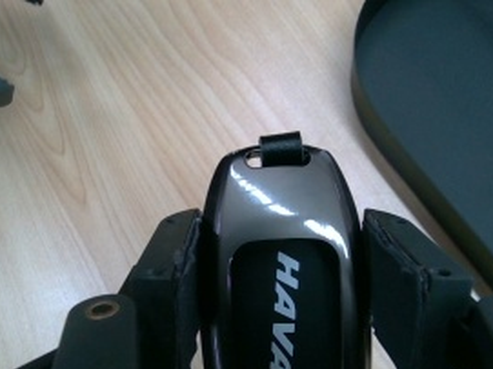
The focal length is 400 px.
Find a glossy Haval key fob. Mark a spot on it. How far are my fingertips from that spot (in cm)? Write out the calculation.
Where the fingertips would meet: pixel (279, 240), depth ≈ 11.2 cm
Glossy Haval key fob: pixel (284, 331), depth ≈ 8.7 cm
Ahead = object depth − fingertip depth = 8.7 − 11.2 = -2.5 cm
Right of the fingertips ≈ -0.1 cm
Down from the fingertips ≈ 1.9 cm
Straight-line distance = √(ahead² + right² + down²) = √((-2.5)² + (-0.1)² + 1.9²) = 3.1 cm
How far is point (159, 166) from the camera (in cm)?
24.6
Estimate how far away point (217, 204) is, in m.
0.095
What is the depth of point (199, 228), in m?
0.096
